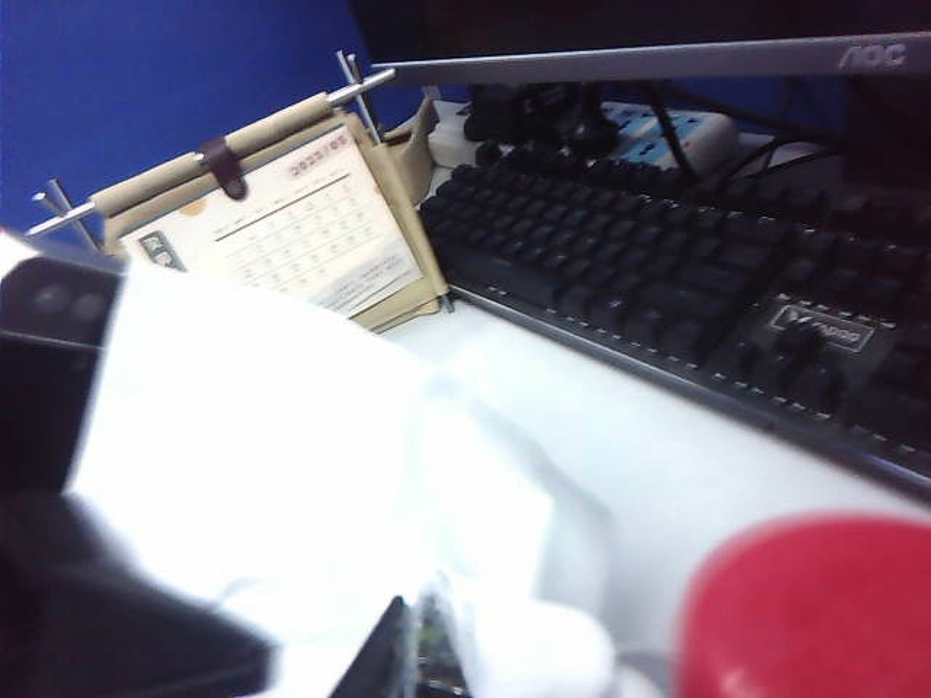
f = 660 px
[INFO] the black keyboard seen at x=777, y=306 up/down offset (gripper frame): 71 mm down
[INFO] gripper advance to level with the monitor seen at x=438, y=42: 379 mm
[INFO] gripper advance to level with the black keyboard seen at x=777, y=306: 228 mm
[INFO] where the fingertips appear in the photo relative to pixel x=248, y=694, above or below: above
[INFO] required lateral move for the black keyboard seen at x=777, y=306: right
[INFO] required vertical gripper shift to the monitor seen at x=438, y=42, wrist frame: 28 mm up
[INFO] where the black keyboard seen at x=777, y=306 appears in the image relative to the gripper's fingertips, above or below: above
